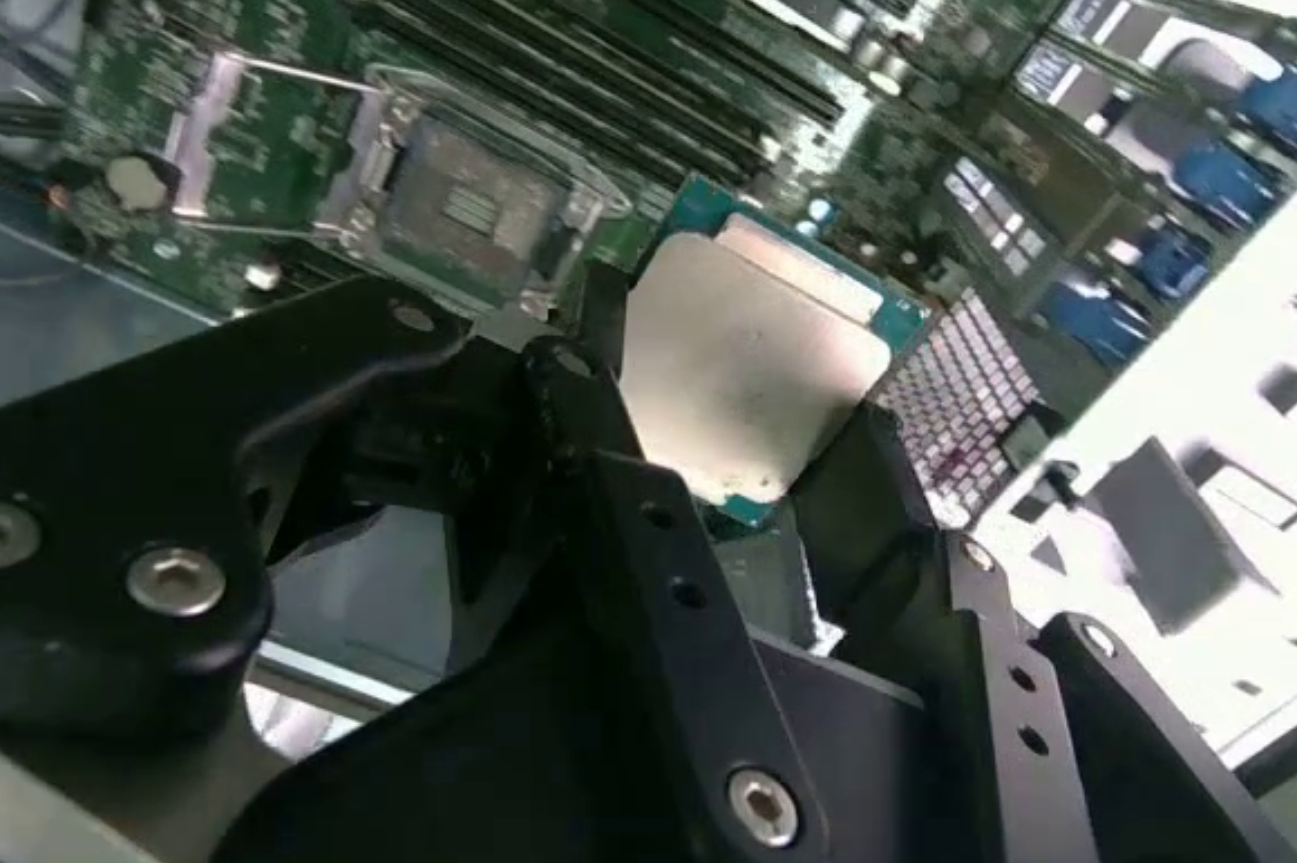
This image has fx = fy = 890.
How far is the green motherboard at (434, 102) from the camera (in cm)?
31.8
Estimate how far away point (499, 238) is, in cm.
33.8
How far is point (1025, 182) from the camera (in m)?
0.26
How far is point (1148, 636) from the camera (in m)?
0.47
